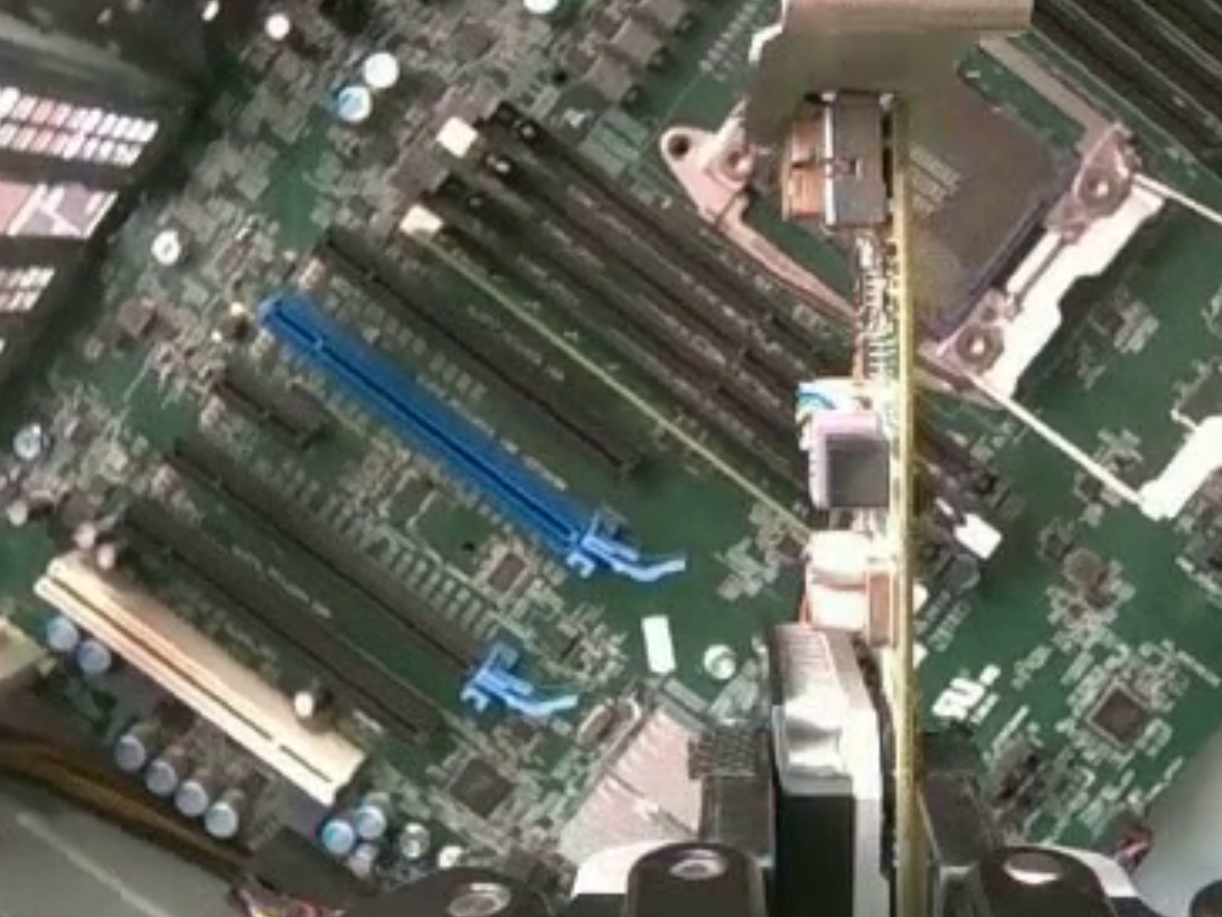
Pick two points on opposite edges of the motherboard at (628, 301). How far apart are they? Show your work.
Actual size ≈ 28.8 cm
Edge pixels: (249, 4), (1197, 747)
Size in pixels = √((1197 - 249)² + (747 - 4)²) = 1204 px
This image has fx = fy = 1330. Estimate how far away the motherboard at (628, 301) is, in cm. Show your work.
Depth = focal length · actual size / size in pixels = 1330 · 28.8 / 1204 = 31.8 cm
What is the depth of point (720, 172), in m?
0.305
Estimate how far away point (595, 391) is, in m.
0.312
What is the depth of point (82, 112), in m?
0.263
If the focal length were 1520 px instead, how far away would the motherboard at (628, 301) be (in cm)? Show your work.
Depth = focal length · actual size / size in pixels = 1520 · 28.8 / 1204 = 36.4 cm
